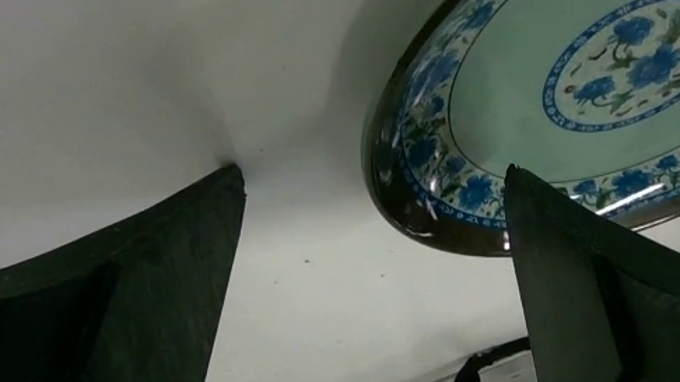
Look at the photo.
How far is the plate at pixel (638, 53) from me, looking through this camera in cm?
around 14.1 centimetres
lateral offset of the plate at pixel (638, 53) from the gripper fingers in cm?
right by 7.0 centimetres
